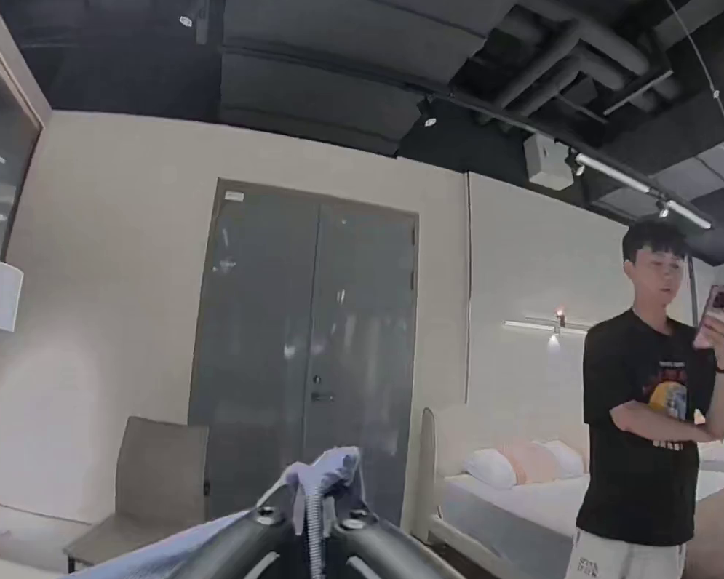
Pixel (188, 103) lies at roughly 2.61 meters from the camera.
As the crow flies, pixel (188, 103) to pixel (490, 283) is 2.61 meters.
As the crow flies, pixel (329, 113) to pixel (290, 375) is 1.74 meters.
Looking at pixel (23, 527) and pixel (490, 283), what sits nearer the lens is pixel (23, 527).
